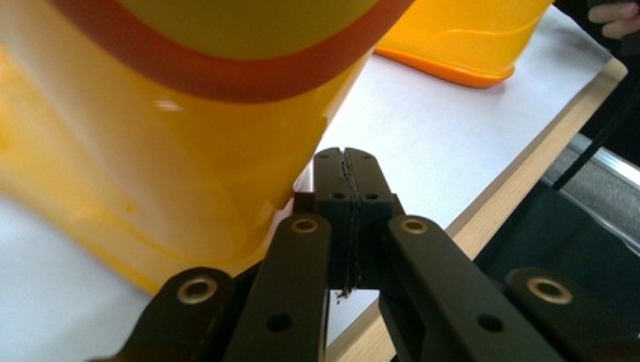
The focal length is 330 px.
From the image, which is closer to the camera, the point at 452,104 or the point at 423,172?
the point at 423,172

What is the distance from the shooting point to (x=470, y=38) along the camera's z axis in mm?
242

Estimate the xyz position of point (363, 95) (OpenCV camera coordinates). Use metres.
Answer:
(0.031, -0.061, 0.234)

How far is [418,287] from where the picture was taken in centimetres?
6.2

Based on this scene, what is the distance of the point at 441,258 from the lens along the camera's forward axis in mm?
67

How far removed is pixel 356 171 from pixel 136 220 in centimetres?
10.0

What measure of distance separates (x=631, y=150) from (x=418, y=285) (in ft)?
4.942

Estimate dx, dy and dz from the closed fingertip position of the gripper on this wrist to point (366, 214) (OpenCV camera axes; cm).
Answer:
(0.2, 0.7, -2.5)

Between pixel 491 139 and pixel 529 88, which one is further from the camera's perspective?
pixel 529 88

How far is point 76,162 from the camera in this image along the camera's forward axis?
0.514ft

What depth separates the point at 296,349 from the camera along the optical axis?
0.157 feet

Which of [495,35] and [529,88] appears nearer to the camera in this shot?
[495,35]

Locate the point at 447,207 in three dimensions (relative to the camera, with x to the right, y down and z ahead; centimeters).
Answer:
(7.3, 1.5, 18.7)

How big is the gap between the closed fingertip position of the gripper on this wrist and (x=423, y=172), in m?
0.103

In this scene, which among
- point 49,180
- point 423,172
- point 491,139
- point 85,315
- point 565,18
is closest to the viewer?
point 85,315

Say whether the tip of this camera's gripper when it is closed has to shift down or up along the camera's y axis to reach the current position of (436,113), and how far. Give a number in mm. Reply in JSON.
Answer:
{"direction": "up", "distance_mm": 51}

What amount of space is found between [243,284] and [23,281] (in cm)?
11.5

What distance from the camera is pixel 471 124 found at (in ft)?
0.783

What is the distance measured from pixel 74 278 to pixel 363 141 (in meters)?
0.160

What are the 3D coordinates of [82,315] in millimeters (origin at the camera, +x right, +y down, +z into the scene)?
(-89, 50, 121)

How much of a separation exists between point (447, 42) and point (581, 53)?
0.713 feet

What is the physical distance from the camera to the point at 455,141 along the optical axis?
22.4 centimetres

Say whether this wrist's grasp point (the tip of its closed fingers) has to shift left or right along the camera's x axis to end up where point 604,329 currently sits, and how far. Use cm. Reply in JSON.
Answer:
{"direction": "right", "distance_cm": 3.6}

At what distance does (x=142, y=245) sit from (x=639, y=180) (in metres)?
1.602

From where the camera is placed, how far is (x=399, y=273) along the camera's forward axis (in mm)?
72

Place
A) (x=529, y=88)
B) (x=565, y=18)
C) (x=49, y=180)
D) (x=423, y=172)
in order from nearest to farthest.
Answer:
1. (x=49, y=180)
2. (x=423, y=172)
3. (x=529, y=88)
4. (x=565, y=18)

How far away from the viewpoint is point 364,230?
0.088 metres
